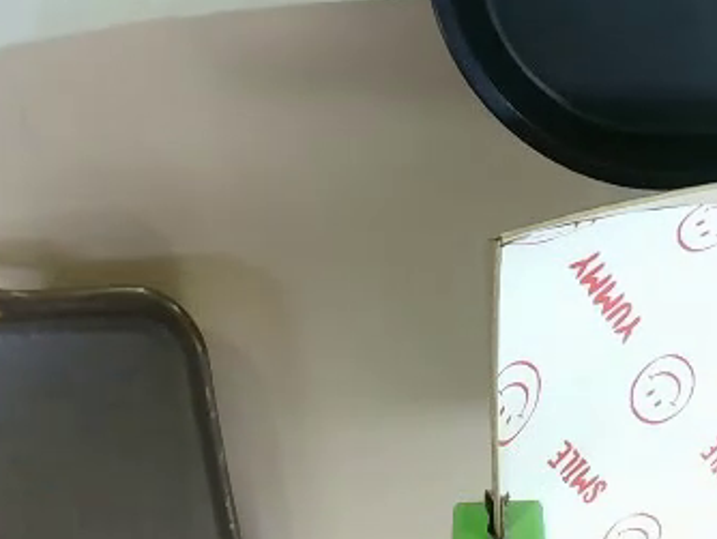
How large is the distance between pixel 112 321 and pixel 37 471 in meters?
0.09

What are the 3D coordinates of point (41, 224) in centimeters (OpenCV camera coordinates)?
(-14.2, -2.1, 32.8)

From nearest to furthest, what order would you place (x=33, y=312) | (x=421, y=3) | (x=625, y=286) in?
(x=625, y=286) → (x=421, y=3) → (x=33, y=312)

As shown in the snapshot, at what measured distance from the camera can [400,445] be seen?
340 mm

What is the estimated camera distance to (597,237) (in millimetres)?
138

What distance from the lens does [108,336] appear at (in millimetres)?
336

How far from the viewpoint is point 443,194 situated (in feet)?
1.03

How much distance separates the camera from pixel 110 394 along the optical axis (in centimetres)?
34.3

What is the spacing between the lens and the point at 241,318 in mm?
332

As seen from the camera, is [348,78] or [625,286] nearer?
[625,286]

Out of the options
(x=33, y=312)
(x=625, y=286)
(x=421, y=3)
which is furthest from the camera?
(x=33, y=312)

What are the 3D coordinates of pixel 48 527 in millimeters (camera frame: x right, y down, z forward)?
(-163, 127, 363)

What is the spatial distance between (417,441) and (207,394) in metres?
0.10

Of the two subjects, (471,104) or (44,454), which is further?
(44,454)

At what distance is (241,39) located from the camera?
0.30 m

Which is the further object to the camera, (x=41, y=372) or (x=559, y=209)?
(x=41, y=372)

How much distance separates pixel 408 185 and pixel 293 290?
0.07 meters

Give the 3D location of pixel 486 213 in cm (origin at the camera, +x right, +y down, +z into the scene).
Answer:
(5.2, -2.3, 31.4)

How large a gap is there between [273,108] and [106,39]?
0.261 ft

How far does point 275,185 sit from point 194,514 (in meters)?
0.16

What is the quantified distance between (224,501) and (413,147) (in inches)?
7.11

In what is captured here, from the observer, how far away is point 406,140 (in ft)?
1.01

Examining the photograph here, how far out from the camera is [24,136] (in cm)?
32.0
